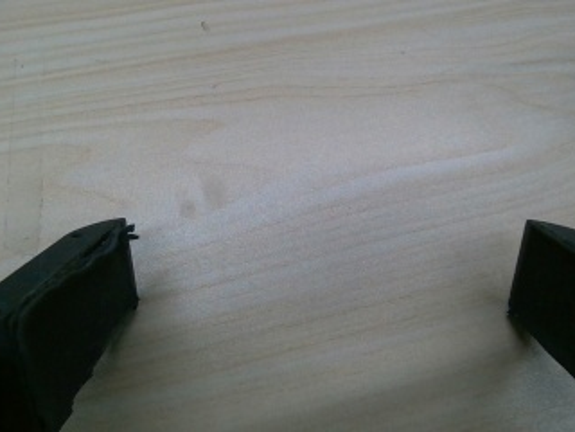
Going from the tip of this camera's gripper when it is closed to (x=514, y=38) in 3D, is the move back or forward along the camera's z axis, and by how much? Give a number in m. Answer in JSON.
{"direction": "forward", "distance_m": 0.028}

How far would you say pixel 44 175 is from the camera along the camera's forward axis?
4.46 inches

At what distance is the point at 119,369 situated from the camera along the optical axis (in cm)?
9.0

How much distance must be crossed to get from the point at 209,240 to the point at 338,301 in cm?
3.8

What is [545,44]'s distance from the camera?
0.462 feet

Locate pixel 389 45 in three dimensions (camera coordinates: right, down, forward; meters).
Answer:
(0.036, -0.061, 0.139)

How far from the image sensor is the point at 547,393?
8.8 centimetres

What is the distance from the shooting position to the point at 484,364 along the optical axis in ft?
0.298

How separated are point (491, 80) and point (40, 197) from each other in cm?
14.7

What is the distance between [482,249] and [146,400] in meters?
0.091

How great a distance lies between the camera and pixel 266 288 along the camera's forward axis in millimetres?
99

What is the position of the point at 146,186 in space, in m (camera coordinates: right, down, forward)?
(-0.040, -0.008, 0.112)

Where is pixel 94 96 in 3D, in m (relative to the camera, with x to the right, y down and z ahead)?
(-0.063, -0.039, 0.127)

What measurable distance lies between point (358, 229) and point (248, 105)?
0.054 m

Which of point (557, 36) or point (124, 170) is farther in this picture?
point (557, 36)

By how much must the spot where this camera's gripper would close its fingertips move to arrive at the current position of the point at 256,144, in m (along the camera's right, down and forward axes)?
(-0.020, -0.029, 0.006)

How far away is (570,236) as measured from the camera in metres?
0.074

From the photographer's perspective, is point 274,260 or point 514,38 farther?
point 514,38

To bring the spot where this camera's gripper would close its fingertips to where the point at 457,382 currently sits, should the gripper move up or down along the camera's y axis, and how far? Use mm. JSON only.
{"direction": "down", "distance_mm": 31}

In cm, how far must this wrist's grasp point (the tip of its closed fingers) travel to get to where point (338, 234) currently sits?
0.9

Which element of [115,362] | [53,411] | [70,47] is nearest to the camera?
[53,411]

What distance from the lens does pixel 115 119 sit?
0.402 feet

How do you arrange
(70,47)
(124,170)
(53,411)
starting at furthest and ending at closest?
(70,47) > (124,170) > (53,411)

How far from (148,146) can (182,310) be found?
2.05 inches

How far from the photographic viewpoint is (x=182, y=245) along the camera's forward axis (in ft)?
0.341

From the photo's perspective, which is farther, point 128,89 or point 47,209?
point 128,89

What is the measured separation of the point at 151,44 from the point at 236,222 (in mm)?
78
